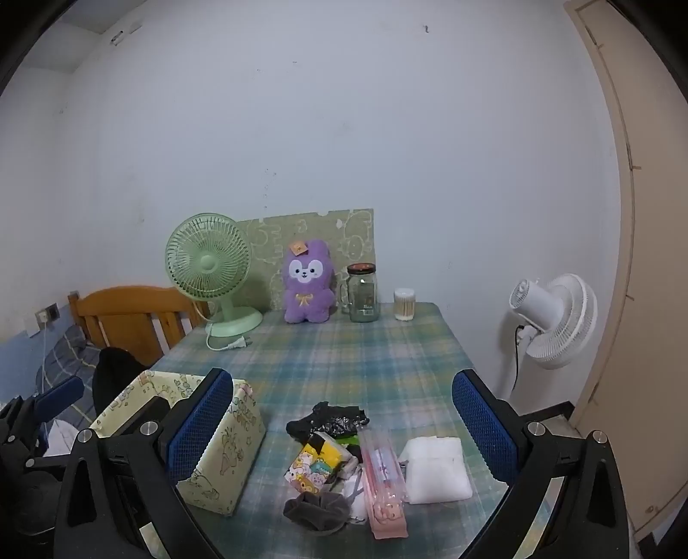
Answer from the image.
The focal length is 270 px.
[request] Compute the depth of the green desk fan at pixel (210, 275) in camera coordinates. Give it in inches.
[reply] Roughly 21.9 inches from the viewpoint.
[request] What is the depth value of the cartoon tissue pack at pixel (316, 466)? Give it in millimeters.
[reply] I'd say 235 millimeters.
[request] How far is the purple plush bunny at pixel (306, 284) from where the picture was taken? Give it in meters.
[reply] Roughly 0.668 meters.
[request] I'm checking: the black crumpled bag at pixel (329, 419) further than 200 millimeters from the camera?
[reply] yes
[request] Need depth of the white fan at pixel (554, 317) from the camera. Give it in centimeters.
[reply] I'd estimate 54.7 centimeters.
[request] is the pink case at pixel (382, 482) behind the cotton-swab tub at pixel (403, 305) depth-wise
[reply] no
